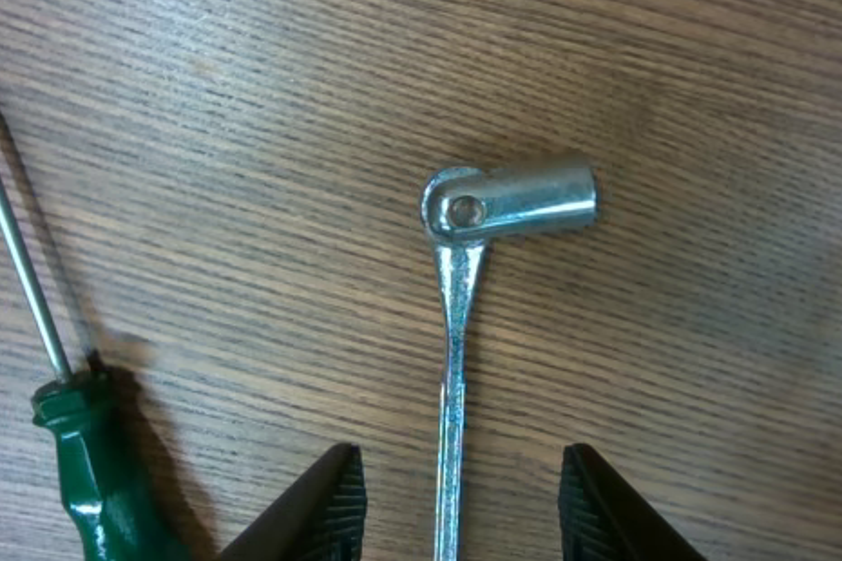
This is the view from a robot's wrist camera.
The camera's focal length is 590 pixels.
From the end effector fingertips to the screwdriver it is 3.4 inches.
